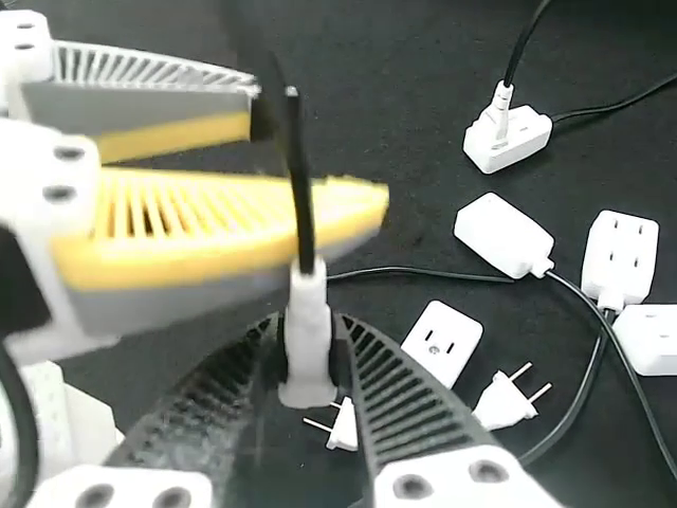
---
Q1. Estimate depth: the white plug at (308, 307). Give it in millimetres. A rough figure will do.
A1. Depth: 98 mm.

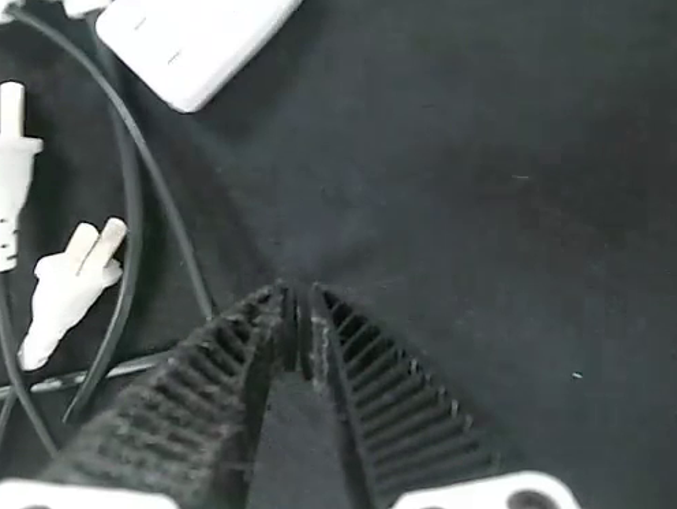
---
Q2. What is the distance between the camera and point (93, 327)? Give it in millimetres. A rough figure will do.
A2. 190 mm, roughly.

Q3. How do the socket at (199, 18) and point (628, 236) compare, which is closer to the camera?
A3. Closer: the socket at (199, 18)

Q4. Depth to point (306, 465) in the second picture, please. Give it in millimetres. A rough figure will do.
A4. 194 mm.

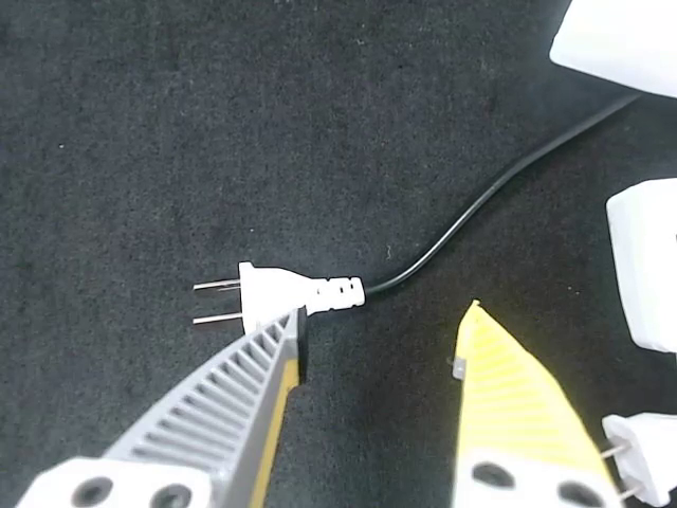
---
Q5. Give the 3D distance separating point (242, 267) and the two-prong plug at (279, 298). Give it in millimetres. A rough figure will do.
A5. My estimate is 16 mm.

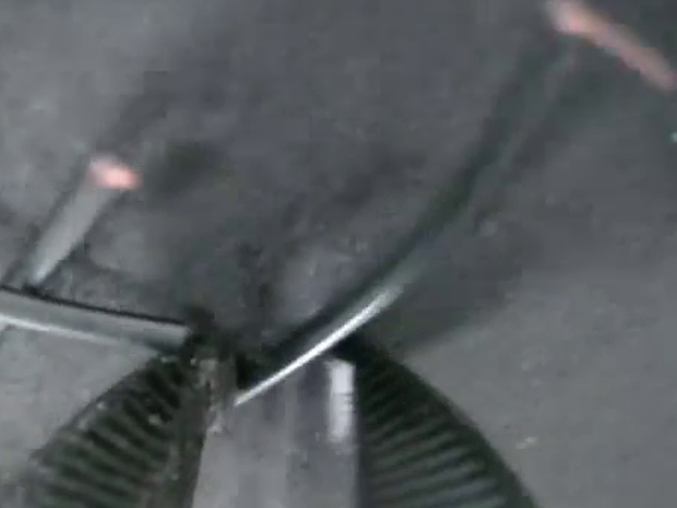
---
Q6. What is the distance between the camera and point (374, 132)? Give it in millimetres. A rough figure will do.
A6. It's 98 mm away.

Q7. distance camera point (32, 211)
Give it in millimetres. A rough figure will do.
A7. Its depth is about 102 mm.

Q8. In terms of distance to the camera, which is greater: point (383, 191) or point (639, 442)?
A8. That's point (639, 442).

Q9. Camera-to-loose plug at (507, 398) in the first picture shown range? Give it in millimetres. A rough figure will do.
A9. 226 mm.

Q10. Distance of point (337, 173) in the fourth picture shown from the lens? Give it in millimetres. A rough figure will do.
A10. About 102 mm from the camera.

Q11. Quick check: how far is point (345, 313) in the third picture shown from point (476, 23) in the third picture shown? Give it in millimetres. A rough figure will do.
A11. Close to 111 mm.

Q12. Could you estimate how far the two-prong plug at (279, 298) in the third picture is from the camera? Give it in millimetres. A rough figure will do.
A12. Looks like 149 mm.

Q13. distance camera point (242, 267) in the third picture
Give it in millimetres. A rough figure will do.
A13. That's 154 mm.

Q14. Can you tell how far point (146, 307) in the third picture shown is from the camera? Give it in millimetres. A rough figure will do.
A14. I'd say 162 mm.

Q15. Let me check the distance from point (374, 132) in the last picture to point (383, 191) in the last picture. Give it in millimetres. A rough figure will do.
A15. Close to 10 mm.

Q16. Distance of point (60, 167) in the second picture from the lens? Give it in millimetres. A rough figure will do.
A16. 181 mm or so.

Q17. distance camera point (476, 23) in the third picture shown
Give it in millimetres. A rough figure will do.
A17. Looks like 169 mm.

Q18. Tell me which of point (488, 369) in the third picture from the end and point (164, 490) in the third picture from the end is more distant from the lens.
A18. Point (488, 369) in the third picture from the end, it's more distant.

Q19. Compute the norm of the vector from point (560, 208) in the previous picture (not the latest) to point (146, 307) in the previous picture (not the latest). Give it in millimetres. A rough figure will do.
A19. roughly 141 mm

